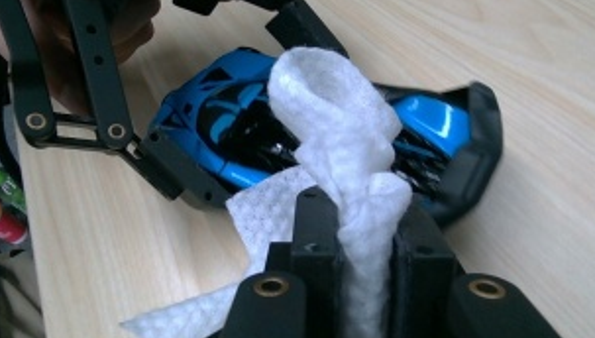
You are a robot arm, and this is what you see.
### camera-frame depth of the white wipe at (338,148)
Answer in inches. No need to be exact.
4 in

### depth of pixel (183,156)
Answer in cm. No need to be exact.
15 cm

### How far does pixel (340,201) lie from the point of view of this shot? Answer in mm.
91 mm

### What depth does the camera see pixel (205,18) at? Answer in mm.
272 mm

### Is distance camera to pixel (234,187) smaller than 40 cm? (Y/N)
Y

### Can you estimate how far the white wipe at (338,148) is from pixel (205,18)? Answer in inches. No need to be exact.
8 in

